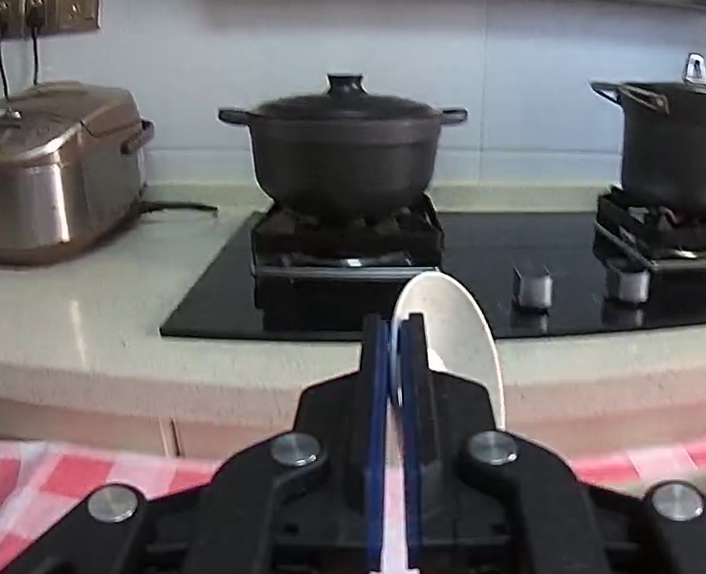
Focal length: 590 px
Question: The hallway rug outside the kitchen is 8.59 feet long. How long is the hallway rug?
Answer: The hallway rug is 8.59 feet long.

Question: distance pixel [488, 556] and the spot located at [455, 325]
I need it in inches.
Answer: About 2.8 inches, straight-line.

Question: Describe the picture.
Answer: A black gripper holds a white rounded object in front of a kitchen counter with dark pots on a gas hob and a metallic cooker to the left.

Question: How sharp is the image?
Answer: Somewhat soft and grainy

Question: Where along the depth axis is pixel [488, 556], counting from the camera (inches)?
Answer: Pixel [488, 556] sits about 2.8 inches away.

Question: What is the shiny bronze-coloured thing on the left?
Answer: A rice cooker or similar appliance

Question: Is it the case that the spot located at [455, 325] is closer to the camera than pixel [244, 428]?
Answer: yep

